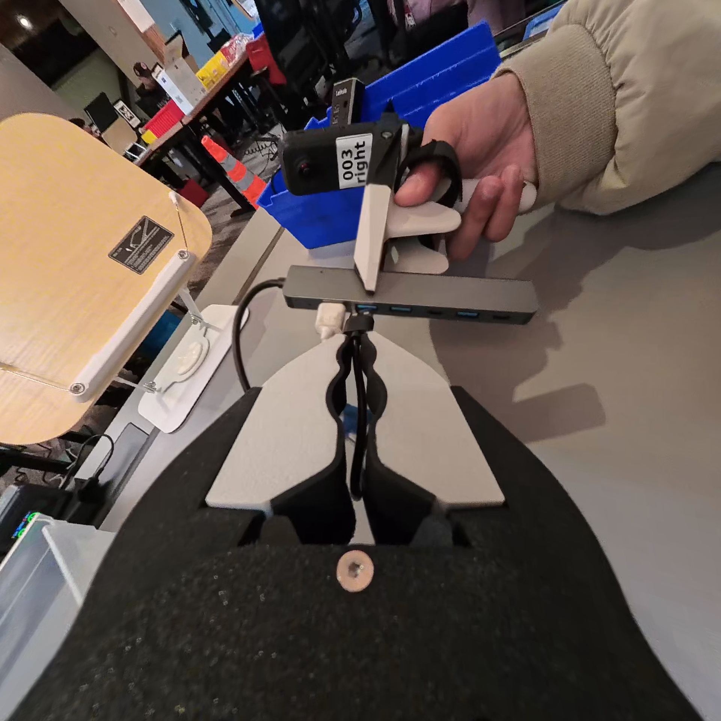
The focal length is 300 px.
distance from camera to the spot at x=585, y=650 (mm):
41
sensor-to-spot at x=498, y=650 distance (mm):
41
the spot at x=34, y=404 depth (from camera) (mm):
320
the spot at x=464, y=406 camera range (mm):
87
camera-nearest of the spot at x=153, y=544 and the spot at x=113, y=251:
spot at x=153, y=544
